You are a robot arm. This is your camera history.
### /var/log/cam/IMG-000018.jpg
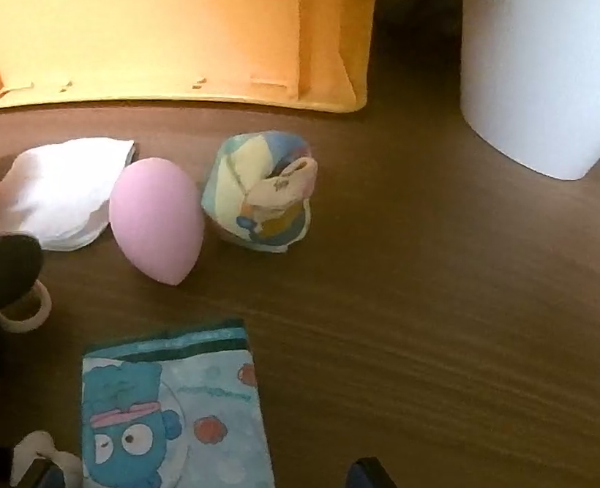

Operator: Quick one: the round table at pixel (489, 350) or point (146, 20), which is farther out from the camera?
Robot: point (146, 20)
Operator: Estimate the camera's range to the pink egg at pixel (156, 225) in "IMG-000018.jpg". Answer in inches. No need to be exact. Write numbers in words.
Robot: six inches
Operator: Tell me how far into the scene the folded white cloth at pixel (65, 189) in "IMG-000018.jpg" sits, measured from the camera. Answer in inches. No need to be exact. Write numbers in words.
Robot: eight inches
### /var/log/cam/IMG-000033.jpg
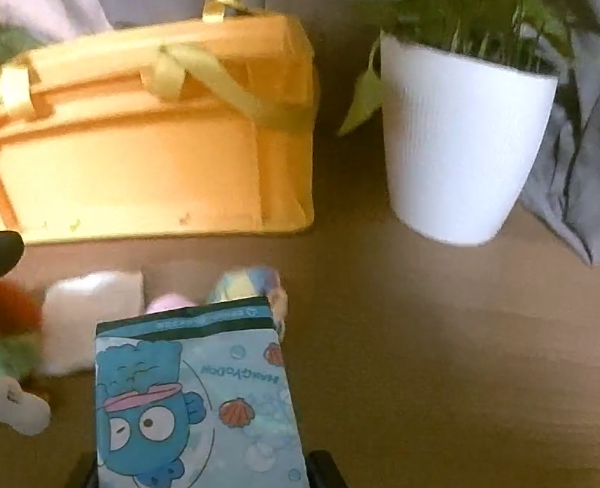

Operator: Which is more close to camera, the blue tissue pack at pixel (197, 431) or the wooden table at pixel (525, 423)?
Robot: the blue tissue pack
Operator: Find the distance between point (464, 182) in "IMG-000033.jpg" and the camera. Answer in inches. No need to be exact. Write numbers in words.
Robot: thirteen inches
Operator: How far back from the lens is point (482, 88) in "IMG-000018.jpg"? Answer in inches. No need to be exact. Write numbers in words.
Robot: ten inches
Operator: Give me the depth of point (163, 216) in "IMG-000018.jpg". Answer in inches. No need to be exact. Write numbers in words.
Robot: six inches
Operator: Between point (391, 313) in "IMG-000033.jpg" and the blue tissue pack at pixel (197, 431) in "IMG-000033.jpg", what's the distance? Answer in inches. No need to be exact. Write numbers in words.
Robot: nine inches
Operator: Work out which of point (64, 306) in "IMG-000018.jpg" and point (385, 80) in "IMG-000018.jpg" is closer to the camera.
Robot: point (64, 306) in "IMG-000018.jpg"
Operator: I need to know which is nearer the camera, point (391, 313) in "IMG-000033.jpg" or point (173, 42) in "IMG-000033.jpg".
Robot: point (391, 313) in "IMG-000033.jpg"
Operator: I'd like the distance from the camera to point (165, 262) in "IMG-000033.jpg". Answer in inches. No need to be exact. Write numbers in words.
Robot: thirteen inches
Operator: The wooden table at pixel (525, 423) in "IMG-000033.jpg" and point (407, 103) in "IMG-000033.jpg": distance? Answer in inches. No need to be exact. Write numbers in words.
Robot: nine inches
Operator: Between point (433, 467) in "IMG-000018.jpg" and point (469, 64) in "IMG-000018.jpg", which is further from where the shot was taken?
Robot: point (469, 64) in "IMG-000018.jpg"
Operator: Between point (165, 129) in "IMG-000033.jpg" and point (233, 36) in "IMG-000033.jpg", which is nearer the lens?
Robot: point (165, 129) in "IMG-000033.jpg"
